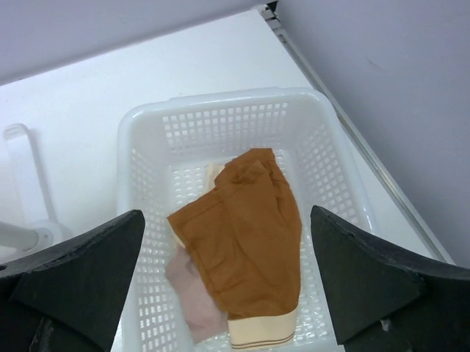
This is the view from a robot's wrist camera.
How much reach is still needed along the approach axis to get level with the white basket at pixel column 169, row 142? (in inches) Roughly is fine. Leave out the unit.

8

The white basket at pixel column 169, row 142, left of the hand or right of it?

left

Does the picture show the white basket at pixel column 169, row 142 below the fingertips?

no

